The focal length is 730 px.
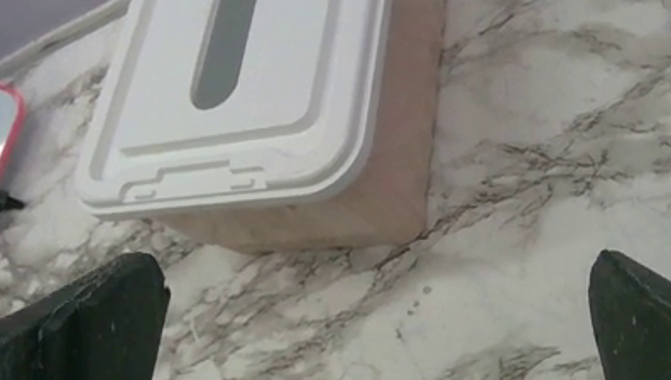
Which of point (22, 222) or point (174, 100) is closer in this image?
point (174, 100)

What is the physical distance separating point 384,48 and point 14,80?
2.022 feet

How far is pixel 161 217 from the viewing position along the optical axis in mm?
480

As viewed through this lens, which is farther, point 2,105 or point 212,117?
point 2,105

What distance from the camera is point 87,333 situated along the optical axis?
11.6cm

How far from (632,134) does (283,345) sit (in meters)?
0.29

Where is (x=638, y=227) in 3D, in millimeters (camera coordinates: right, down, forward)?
(192, 24, 450)

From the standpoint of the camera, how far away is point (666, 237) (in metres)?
0.44

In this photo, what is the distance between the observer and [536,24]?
0.55 m

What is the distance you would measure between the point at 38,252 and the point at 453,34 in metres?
0.45

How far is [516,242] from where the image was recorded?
19.20 inches

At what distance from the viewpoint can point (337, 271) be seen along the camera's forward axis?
0.55 meters

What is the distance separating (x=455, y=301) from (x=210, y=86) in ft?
0.70

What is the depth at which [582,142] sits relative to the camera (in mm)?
493

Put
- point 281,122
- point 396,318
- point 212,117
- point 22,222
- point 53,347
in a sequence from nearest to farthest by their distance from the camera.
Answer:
1. point 53,347
2. point 281,122
3. point 212,117
4. point 396,318
5. point 22,222

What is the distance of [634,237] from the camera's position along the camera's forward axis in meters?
0.45

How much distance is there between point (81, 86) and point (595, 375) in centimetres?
61.9

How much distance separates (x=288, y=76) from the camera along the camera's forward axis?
17.08 inches

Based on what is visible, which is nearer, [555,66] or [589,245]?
[589,245]

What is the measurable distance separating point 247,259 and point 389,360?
0.16m

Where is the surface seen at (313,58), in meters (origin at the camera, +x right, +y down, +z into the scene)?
(-0.012, -0.077, 0.429)

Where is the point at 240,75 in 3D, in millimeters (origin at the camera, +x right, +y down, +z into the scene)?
(-57, -70, 455)

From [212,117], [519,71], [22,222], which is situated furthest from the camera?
[22,222]
